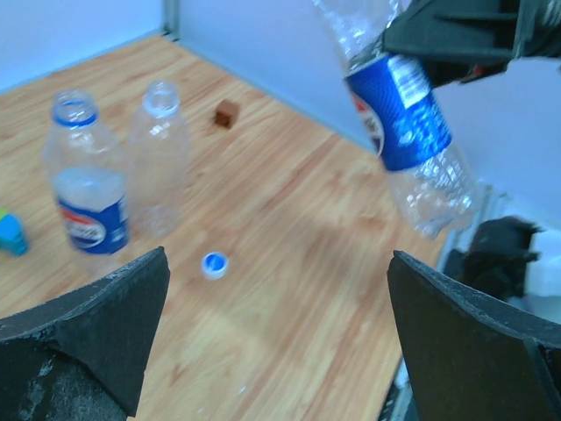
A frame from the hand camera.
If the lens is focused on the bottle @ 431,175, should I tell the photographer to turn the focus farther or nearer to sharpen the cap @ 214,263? Farther.
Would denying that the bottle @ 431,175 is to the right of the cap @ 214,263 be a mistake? Yes.
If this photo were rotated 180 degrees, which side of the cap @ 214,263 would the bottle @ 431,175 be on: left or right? Left.
